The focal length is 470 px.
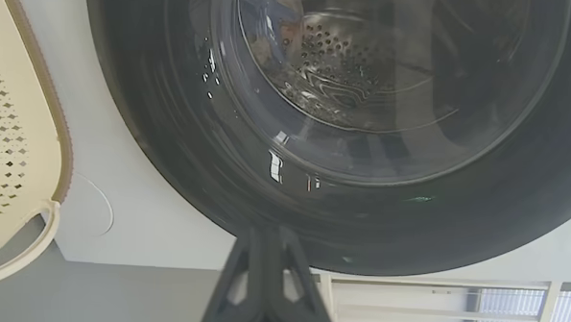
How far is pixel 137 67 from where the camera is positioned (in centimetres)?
40.1

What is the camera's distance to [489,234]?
0.433 metres

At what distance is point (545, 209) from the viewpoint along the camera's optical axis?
41.4 centimetres

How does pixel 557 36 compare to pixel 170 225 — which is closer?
pixel 557 36

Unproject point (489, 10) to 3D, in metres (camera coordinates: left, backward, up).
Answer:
(-0.169, -0.389, 0.124)

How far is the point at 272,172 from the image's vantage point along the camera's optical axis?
0.454 metres

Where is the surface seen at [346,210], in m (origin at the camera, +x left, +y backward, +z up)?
(-0.060, -0.463, -0.048)

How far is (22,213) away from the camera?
411 mm

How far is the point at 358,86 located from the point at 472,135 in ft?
0.369

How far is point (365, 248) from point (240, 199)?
0.128m

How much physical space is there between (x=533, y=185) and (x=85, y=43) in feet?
1.384

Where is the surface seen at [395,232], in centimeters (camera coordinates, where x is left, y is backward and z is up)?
(-10.5, -45.1, -6.8)

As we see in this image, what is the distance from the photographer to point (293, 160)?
0.474 m

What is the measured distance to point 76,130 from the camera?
48.2 cm

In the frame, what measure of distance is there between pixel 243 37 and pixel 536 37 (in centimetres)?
24.8

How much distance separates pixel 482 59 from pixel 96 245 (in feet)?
1.548

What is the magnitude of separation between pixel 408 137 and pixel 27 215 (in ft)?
1.166

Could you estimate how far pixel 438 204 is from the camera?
443 mm

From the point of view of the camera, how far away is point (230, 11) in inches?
16.41
